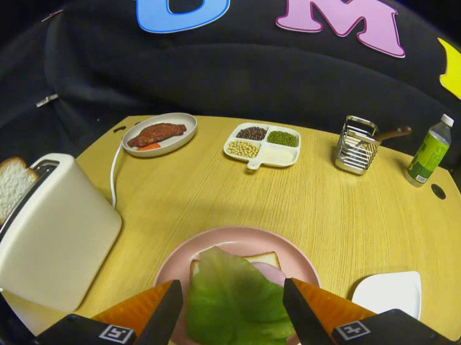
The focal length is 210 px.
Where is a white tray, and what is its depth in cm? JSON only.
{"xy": [277, 155], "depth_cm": 41.3}
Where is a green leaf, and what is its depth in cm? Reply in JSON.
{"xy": [236, 317], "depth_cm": 18.0}
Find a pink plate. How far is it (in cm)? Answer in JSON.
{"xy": [244, 240], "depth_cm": 27.5}
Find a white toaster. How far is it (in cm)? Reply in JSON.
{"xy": [57, 211], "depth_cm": 17.4}
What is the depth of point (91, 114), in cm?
67.3
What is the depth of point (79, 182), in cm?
20.4
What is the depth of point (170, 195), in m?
0.358
